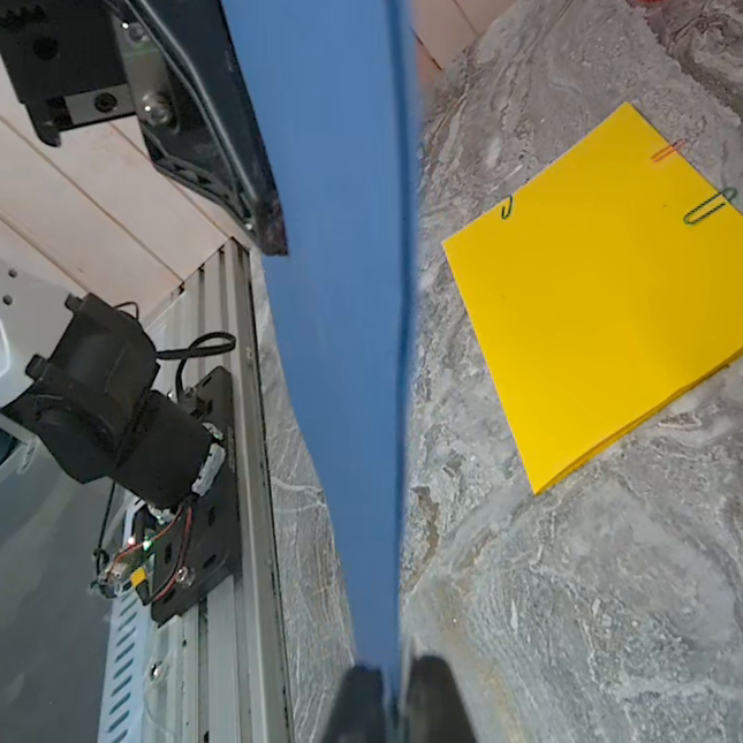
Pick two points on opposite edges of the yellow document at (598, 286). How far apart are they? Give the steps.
True size ≈ 15.5 cm
Endpoints: (487, 365), (729, 196)
Size in the image = sqrt((729 - 487)^2 + (365 - 196)^2) = 295 px
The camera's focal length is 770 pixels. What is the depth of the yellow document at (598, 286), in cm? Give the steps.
Depth = focal length * true size / size in the image = 770 * 15.5 / 295 = 40.5 cm
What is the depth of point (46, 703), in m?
0.53
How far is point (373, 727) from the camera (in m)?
0.08
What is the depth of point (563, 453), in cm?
36.9
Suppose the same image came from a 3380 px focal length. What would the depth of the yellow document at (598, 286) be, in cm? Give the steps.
Depth = focal length * true size / size in the image = 3380 * 15.5 / 295 = 177.6 cm
